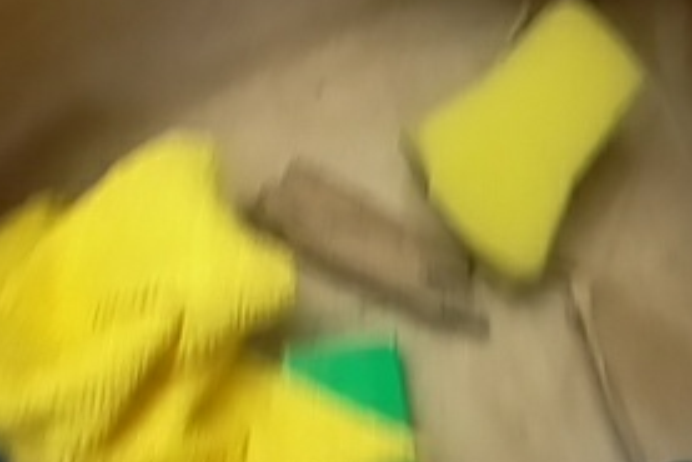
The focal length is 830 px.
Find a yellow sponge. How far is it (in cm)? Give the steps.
Pixel: (505, 151)
Edge pixels: (452, 226), (629, 50)
Apparent size = √((629 - 452)² + (226 - 50)²) = 250 px
True size ≈ 5.7 cm
Depth = focal length · true size / apparent size = 830 · 5.7 / 250 = 18.9 cm
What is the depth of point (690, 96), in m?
0.22
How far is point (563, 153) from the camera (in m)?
0.19
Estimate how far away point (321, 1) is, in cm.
23.1
